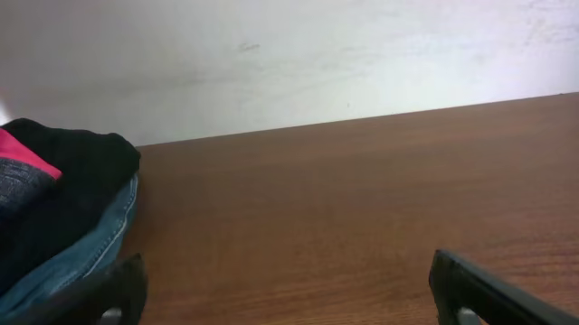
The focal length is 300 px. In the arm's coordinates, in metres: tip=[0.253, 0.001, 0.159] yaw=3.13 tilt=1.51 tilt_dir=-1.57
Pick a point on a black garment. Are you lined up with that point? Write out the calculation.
Black garment: pixel (95, 158)
Where the gripper would land if lowered vertically: below the image
Error right in the image: about -0.248 m
Error up in the image: about 0.245 m
Image right, in the arm's axes = (cos(yaw), sin(yaw)) = (cos(3.13), sin(3.13)) = (-1.000, 0.012)
Image up, in the arm's axes = (-sin(yaw), cos(yaw)) = (-0.012, -1.000)
Move = error right * image right + error up * image up = -0.248 * (-1.000, 0.012) + 0.245 * (-0.012, -1.000) = (0.245, -0.248) m
Goal = tip + move = (0.253, 0.001) + (0.245, -0.248) = (0.498, -0.247) m
Distance to move = sqrt(0.245^2 + (-0.248)^2) = 0.349 m
Lined up (within 0.02 m)? 0.349 >= 0.02, so no
